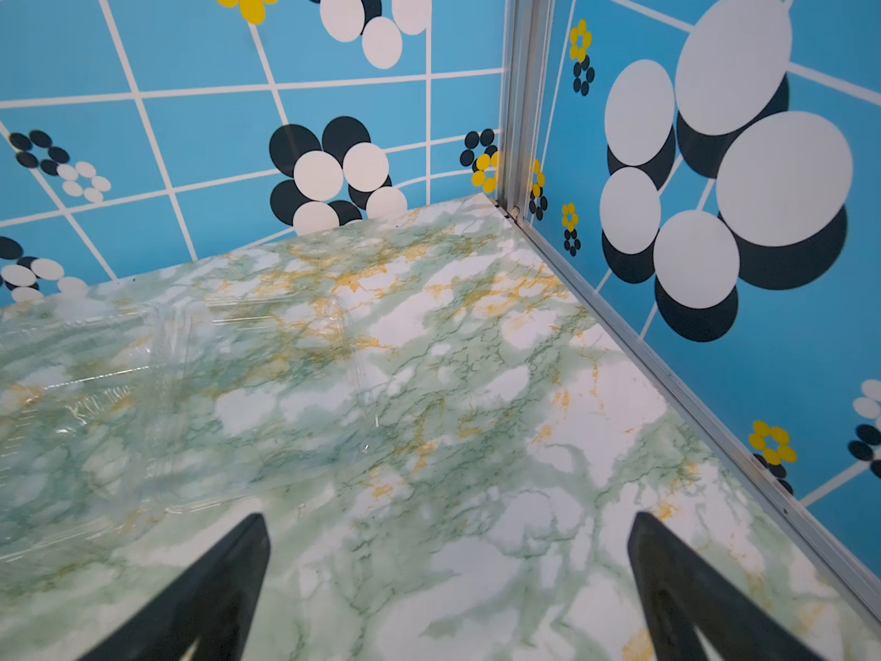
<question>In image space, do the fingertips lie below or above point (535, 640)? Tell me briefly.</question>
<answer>The fingertips appear above point (535, 640) in the picture.</answer>
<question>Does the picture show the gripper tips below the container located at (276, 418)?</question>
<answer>Yes.</answer>
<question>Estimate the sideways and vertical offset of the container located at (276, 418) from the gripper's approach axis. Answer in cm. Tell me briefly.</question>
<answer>Shift 12.4 centimetres left and 9.7 centimetres down.</answer>
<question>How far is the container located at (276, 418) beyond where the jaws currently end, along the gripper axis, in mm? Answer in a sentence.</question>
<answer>The along-axis distance from the fingertips to the container located at (276, 418) works out to 156 millimetres.</answer>
